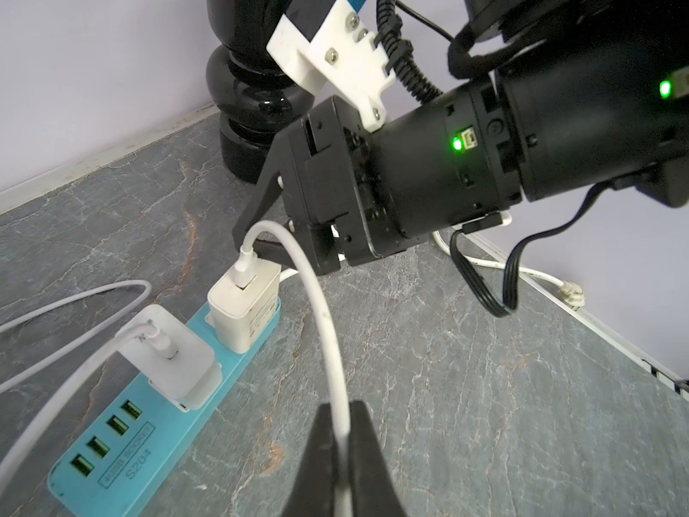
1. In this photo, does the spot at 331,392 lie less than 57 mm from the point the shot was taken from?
no
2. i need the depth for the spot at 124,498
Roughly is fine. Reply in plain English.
158 mm or so.
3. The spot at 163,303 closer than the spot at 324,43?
no
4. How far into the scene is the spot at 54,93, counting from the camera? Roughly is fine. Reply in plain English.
Close to 259 mm.
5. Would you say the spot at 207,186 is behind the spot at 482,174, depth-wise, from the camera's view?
yes
